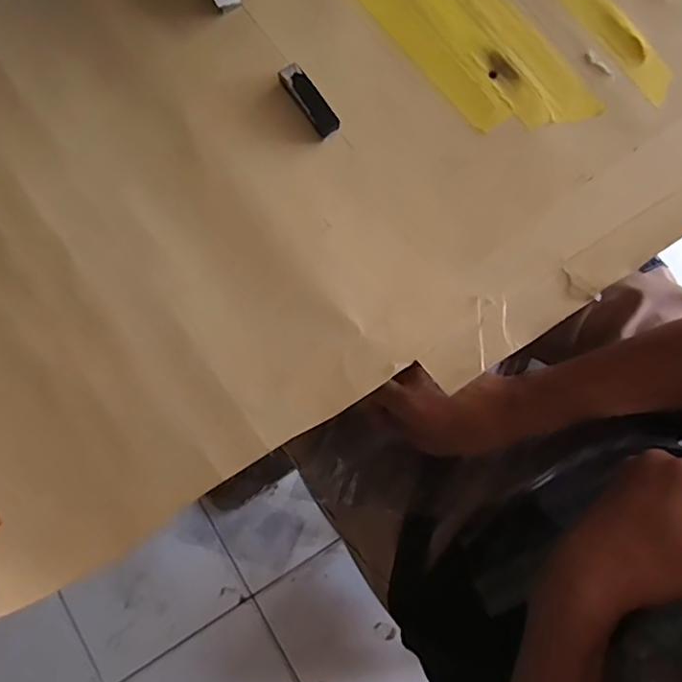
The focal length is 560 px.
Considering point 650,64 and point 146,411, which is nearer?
point 146,411

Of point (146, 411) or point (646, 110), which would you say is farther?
point (646, 110)

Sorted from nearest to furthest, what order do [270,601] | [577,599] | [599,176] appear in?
[599,176] < [577,599] < [270,601]

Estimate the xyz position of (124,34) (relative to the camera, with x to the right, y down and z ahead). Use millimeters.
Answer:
(-102, -146, 269)

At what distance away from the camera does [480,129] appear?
257mm

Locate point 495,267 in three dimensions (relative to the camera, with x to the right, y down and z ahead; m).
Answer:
(0.068, -0.033, 0.244)

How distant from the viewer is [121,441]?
0.737 ft

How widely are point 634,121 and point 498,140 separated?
65 mm

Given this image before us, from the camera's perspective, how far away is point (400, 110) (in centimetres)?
26.0

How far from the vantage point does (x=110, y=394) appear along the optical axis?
9.02 inches

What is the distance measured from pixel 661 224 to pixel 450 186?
0.096 meters

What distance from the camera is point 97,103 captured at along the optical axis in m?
0.259

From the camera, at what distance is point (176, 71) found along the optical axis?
0.261 metres

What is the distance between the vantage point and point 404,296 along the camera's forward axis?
0.238m

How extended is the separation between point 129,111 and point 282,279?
0.108 m

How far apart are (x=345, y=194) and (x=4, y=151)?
0.507 feet

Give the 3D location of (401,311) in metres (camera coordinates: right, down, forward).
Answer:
(0.026, -0.013, 0.235)

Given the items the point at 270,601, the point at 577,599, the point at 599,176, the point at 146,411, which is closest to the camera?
the point at 146,411

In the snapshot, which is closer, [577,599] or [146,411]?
[146,411]

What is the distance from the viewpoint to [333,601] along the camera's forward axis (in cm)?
112.2

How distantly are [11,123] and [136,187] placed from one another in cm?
6.9

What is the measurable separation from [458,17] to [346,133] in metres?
0.084

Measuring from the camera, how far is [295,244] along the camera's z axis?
0.240 metres
